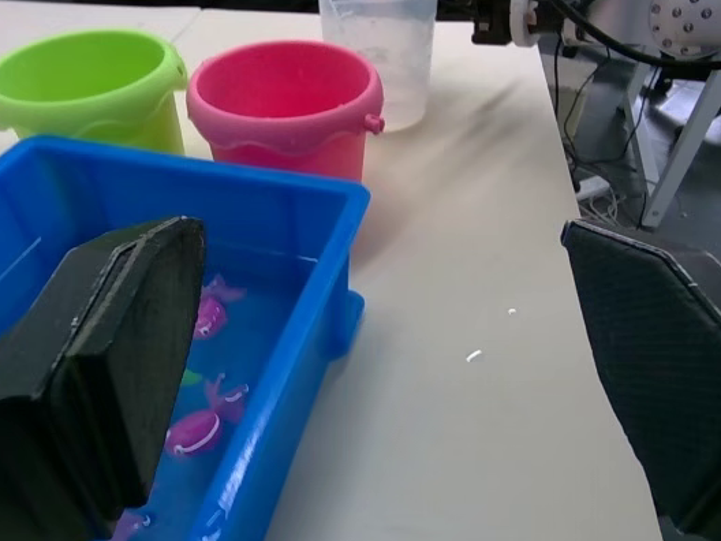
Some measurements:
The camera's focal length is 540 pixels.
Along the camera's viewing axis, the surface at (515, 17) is 36 centimeters out.
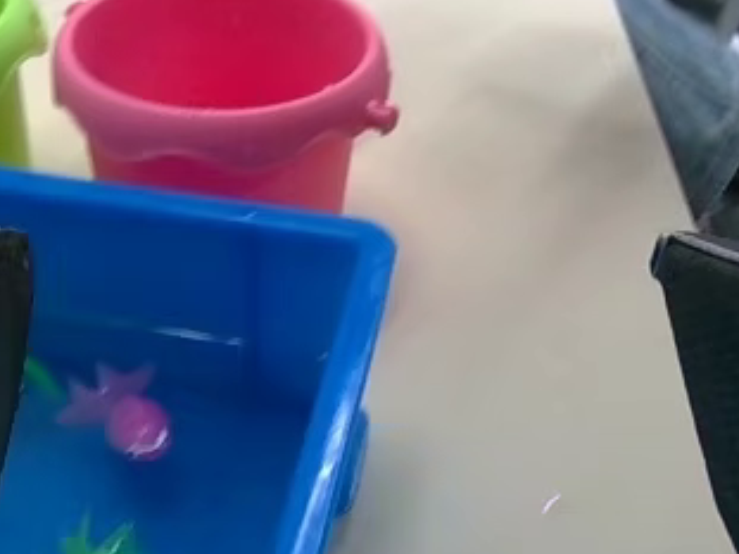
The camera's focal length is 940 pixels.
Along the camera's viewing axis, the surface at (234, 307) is 26 centimeters out.
